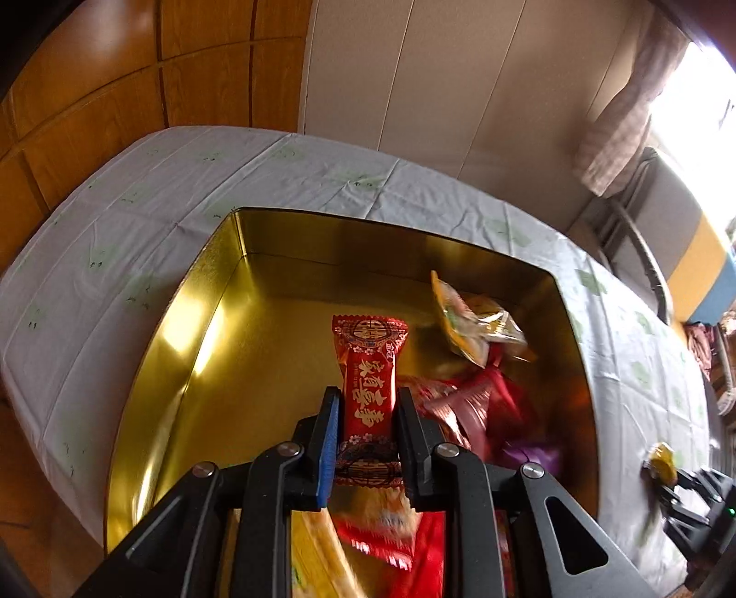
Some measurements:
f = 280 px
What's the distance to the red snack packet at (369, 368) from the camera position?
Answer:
11.4 cm
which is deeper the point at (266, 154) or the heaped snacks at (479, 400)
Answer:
the point at (266, 154)
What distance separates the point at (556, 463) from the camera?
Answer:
13.7 cm
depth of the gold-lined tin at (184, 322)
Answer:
15.6 cm
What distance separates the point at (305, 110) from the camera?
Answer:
104.9 cm
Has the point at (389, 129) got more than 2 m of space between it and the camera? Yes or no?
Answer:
no
